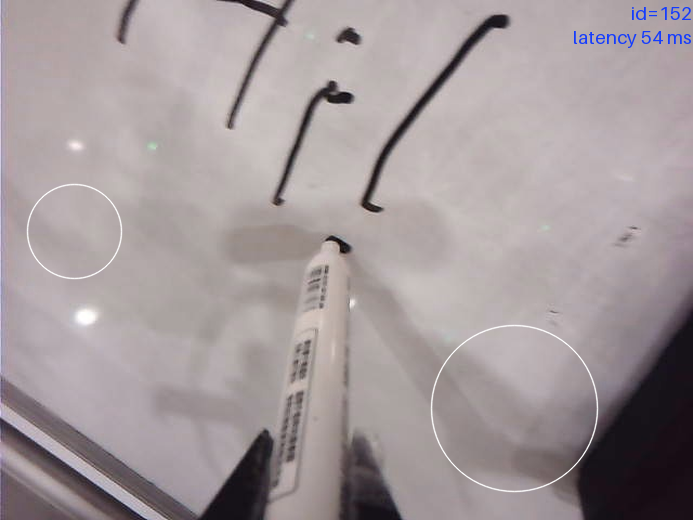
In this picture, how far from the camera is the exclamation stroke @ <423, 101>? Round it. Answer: 15 centimetres.
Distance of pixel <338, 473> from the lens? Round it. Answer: 8 centimetres.
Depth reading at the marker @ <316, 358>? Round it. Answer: 11 centimetres.
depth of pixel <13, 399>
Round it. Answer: 29 centimetres.
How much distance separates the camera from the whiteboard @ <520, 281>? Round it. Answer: 17 centimetres.
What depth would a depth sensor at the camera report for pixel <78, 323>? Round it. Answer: 24 centimetres.
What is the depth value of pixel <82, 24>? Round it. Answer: 17 centimetres.
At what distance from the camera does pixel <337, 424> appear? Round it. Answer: 9 centimetres.
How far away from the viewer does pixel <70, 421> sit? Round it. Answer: 28 centimetres.
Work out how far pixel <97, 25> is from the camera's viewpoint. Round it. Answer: 17 centimetres.
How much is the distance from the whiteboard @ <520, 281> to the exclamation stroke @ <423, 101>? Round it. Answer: 7 centimetres.
